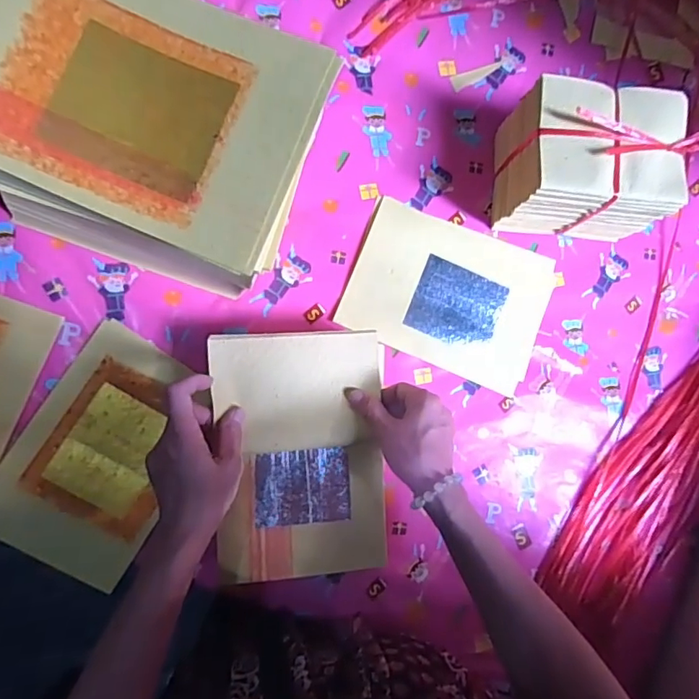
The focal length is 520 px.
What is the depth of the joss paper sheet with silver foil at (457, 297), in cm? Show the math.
Opposite edges: (354, 260), (538, 331)
Real span ≈ 22.9 cm
Span in pixels = √((538 - 354)² + (331 - 260)²) = 197 px
Distance = focal length × real span / span in pixels = 520 × 22.9 / 197 = 60.4 cm
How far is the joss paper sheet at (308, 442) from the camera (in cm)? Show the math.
Opposite edges: (296, 332), (296, 578)
Real span ≈ 23.8 cm
Span in pixels = 578 - 332 = 246 px
Distance = focal length × real span / span in pixels = 520 × 23.8 / 246 = 50.3 cm
